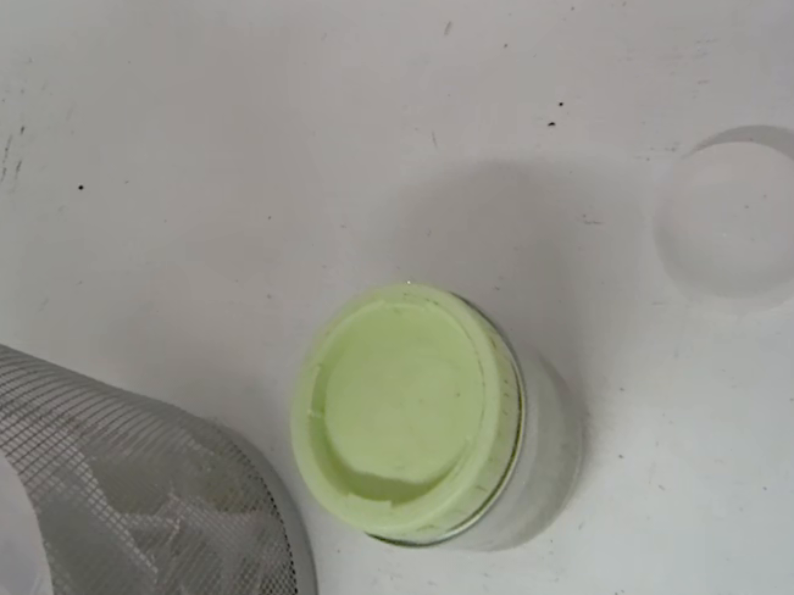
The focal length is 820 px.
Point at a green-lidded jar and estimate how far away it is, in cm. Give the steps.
Pixel: (429, 417)
Edge pixels: (354, 525), (506, 338)
Size in the image = √((506 - 354)² + (525 - 338)²) = 241 px
Physical size ≈ 7.6 cm
Distance from the camera = focal length · physical size / size in the image = 820 · 7.6 / 241 = 25.9 cm
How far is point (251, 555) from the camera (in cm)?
35.3
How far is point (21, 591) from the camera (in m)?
0.192
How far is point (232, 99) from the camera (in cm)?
51.2
